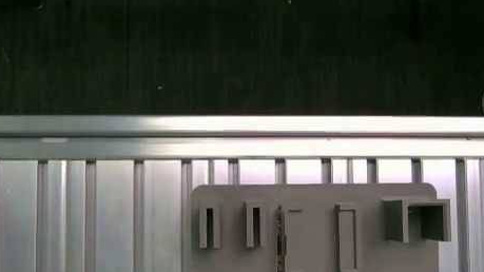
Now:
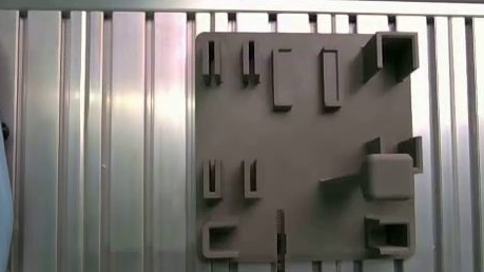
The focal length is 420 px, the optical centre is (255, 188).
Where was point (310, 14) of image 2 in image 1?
[323, 158]
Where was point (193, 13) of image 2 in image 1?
[189, 159]
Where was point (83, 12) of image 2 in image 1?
[63, 160]
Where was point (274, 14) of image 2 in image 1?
[282, 159]
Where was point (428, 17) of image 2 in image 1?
[457, 159]
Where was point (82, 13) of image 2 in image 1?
[62, 161]
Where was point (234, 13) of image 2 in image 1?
[236, 159]
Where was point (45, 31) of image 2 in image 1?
[19, 181]
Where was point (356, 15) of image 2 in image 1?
[376, 158]
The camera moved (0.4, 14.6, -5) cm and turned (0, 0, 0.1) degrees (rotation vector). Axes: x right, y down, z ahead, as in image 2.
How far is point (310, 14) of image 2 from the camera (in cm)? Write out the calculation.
Same point in image 1: (323, 158)
Lens distortion: small
Without the rotation = (323, 158) rotated by (0, 0, -0.1) degrees = (323, 158)
Parallax in y = 158 - 14 = 144 px
Pixels from centre = 158 - 188 = -30 px
Depth = (focal length * move down - pixels from centre * move ahead) / parallax = (420 * 14.6 - (-30) * (-5)) / 144 = (6132 - 150) / 144 = 5982 / 144 = 41.5 cm
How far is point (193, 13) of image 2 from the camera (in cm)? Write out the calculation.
Same point in image 1: (189, 159)
Lens distortion: small
Without the rotation = (189, 159) rotated by (0, 0, -0.1) degrees = (189, 159)
Parallax in y = 159 - 13 = 146 px
Pixels from centre = 159 - 188 = -29 px
Depth = (focal length * move down - pixels from centre * move ahead) / parallax = (420 * 14.6 - (-29) * (-5)) / 146 = (6132 - 145) / 146 = 5987 / 146 = 41.0 cm
